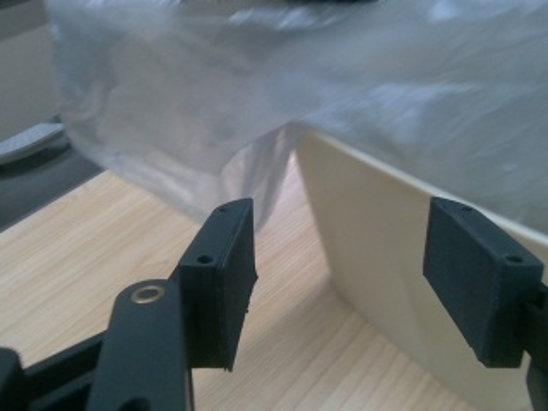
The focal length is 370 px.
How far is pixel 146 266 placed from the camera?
31.9 centimetres

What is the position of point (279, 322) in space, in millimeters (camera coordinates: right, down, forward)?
(5, 79, 251)

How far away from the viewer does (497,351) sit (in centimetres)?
7.0

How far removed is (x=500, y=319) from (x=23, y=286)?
1.223ft

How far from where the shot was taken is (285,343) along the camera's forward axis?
24.0 centimetres

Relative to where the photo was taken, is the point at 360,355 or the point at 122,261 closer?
the point at 360,355

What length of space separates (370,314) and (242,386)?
90 millimetres

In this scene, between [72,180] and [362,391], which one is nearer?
[362,391]

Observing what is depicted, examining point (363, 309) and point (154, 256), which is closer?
point (363, 309)

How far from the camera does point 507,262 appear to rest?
0.216 ft

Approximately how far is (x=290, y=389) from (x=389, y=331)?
68 mm

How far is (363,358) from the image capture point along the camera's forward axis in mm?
220

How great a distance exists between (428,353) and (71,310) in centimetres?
26.4

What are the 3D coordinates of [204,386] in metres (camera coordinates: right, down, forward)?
(-0.042, 0.111, 0.232)

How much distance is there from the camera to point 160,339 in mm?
59

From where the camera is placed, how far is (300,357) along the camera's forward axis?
0.758ft

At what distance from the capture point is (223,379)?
0.232 m

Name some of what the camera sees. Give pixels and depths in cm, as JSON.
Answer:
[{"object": "cream bin", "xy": [384, 257], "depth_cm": 18.2}]
